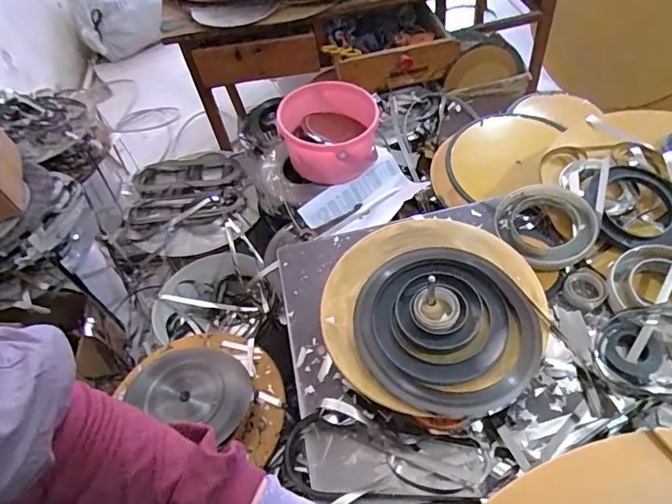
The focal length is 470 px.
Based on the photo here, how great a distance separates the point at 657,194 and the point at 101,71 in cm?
225.2

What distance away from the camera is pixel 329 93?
1.04 m

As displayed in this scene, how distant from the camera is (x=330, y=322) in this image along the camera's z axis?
0.61m

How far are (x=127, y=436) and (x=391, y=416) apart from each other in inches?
11.81

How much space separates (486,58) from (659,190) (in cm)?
67.3

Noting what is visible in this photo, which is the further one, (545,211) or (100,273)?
(100,273)

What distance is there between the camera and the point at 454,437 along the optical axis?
546 millimetres

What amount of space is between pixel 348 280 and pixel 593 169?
1.555ft

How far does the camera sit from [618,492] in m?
0.43

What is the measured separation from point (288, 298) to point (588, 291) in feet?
1.45

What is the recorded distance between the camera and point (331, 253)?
2.423 ft

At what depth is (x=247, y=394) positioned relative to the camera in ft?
3.06

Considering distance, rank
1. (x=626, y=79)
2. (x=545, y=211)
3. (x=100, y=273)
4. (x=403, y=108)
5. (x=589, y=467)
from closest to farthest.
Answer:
(x=589, y=467), (x=545, y=211), (x=403, y=108), (x=100, y=273), (x=626, y=79)

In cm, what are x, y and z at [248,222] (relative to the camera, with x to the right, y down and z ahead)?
(-22.0, -7.5, 122.1)

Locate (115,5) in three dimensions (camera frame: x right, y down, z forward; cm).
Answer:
(-88.0, -99.3, 197.4)

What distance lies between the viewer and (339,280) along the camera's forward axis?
64.2 cm

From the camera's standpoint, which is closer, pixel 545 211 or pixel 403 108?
pixel 545 211

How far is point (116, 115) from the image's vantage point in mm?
2097

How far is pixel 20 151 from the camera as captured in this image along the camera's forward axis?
1.35 m

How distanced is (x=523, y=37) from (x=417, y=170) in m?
0.71

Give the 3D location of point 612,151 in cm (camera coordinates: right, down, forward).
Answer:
(48.7, -17.7, 78.3)

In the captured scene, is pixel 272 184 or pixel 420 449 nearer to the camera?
pixel 420 449

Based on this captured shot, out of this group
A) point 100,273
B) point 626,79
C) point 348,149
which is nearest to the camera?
point 348,149
